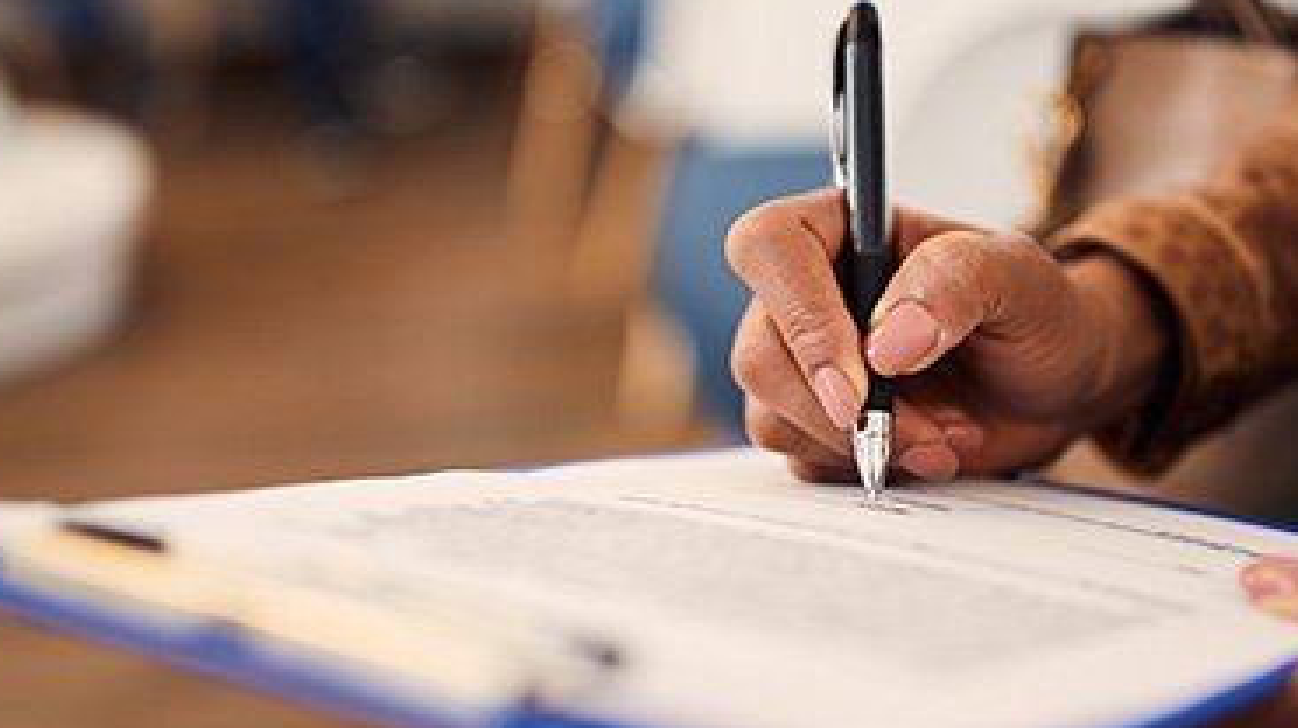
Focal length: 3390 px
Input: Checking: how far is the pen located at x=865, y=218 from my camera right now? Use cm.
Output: ~90.8 cm
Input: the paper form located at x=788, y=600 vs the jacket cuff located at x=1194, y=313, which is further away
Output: The jacket cuff
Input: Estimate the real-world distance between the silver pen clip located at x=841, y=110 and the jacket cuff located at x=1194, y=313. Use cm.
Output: ~13.0 cm
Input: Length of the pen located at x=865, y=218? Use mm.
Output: ~132 mm
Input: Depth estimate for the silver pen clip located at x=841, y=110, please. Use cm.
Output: ~92.5 cm
